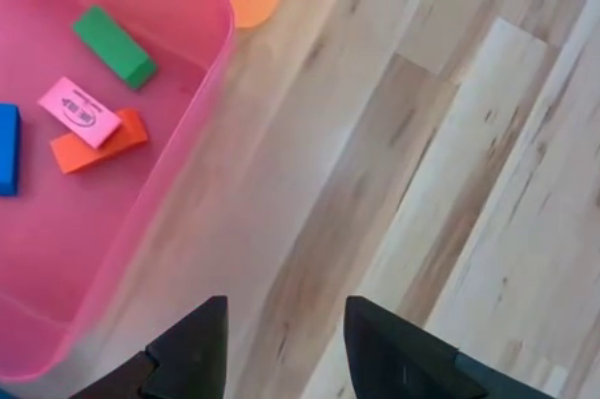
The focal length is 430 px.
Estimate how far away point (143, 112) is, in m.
0.243
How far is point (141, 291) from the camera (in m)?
0.240
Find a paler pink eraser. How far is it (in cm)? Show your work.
Position in the image: (84, 115)
Edges: (68, 126), (92, 97)
Size in the image = √((92 − 68)² + (126 − 97)²) = 38 px
Physical size ≈ 2.0 cm
Distance = focal length × physical size / size in the image = 430 × 2.0 / 38 = 22.6 cm
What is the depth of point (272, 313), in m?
0.242
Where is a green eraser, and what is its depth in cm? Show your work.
Position in the image: (99, 31)
Edges: (102, 60), (128, 34)
Size in the image = √((128 − 102)² + (60 − 34)²) = 37 px
Physical size ≈ 2.0 cm
Distance = focal length × physical size / size in the image = 430 × 2.0 / 37 = 23.2 cm
